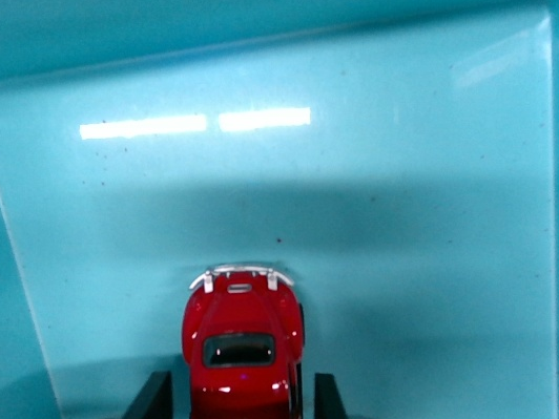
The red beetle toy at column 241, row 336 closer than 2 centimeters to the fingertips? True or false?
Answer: false
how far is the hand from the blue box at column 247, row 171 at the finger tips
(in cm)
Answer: 8.9 centimeters
